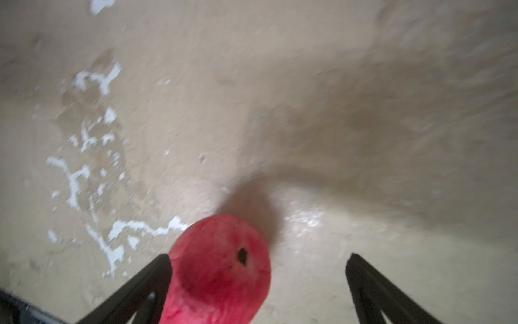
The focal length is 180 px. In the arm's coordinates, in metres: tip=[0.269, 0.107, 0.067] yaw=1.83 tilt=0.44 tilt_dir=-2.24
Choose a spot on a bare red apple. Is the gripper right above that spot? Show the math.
Bare red apple: pixel (218, 254)
Where the gripper would land: (278, 218)
Error right in the picture ≈ -0.027 m
Error up in the picture ≈ -0.003 m
Picture right, in the arm's axes = (cos(yaw), sin(yaw)) = (cos(1.83), sin(1.83)) = (-0.256, 0.967)
Picture up, in the arm's axes = (-sin(yaw), cos(yaw)) = (-0.967, -0.256)
Move = error right · picture right + error up · picture up = -0.027 · (-0.256, 0.967) + (-0.003) · (-0.967, -0.256) = (0.010, -0.025) m
Goal = tip + move = (0.269, 0.107) + (0.010, -0.025) = (0.279, 0.082) m
Length of the move = √(0.010² + (-0.025)²) = 0.027 m
Lined up (within 0.02 m)? 0.027 ≥ 0.02, so no
